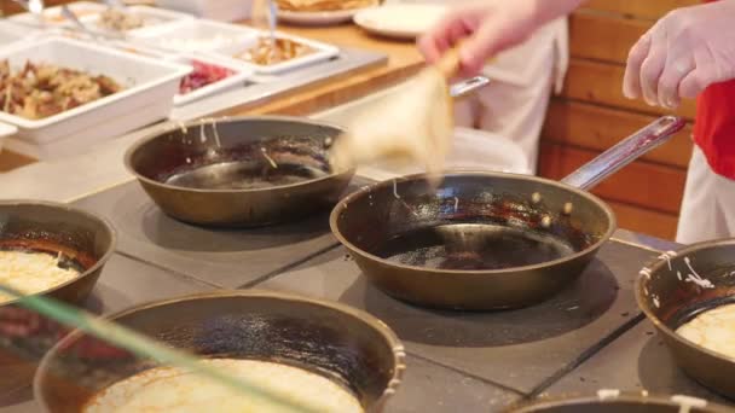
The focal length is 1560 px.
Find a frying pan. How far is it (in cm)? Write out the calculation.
Location: (485, 231)
Edge pixels: (354, 257), (683, 124)
Span in the image = sqrt((683 - 354)^2 + (257 - 124)^2) = 355 px
True span ≈ 36.0 cm
Distance = focal length * true span / span in the image = 1560 * 36.0 / 355 = 158.2 cm
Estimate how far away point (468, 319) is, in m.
1.464
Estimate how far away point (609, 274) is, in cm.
154.5
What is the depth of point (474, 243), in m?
1.586
